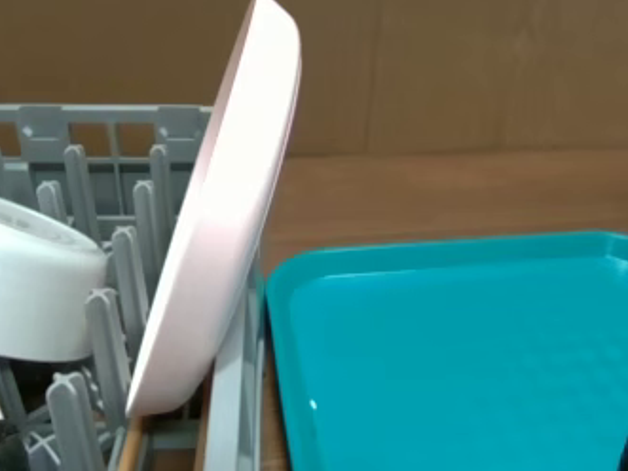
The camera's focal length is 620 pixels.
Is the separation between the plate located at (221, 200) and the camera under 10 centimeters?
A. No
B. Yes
A

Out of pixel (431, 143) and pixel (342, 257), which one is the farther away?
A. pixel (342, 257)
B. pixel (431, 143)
B

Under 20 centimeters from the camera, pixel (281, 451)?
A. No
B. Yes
A

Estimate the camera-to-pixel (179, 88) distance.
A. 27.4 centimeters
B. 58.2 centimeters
B

